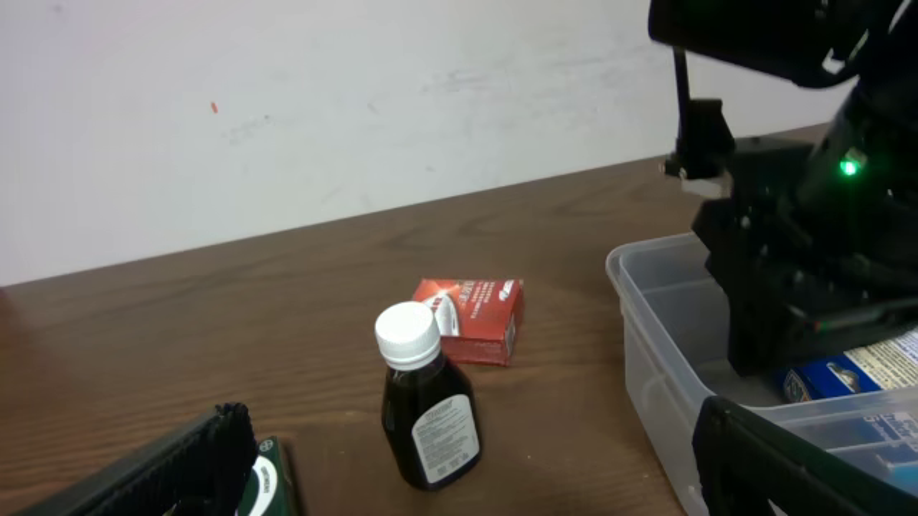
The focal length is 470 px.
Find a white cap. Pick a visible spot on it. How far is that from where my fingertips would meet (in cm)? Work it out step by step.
Where the fingertips would meet: pixel (458, 423), depth ≈ 9.5 cm
White cap: pixel (406, 324), depth ≈ 22.1 cm
Ahead = object depth - fingertip depth = 22.1 - 9.5 = 12.6 cm
Right of the fingertips ≈ -2.6 cm
Down from the fingertips ≈ -0.3 cm
Total distance = √(ahead² + right² + down²) = √(12.6² + (-2.6)² + (-0.3)²) = 12.9 cm
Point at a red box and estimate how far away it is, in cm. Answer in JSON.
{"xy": [476, 306], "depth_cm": 35.0}
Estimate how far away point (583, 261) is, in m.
0.439
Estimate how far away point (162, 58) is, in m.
0.490
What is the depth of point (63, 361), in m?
0.436
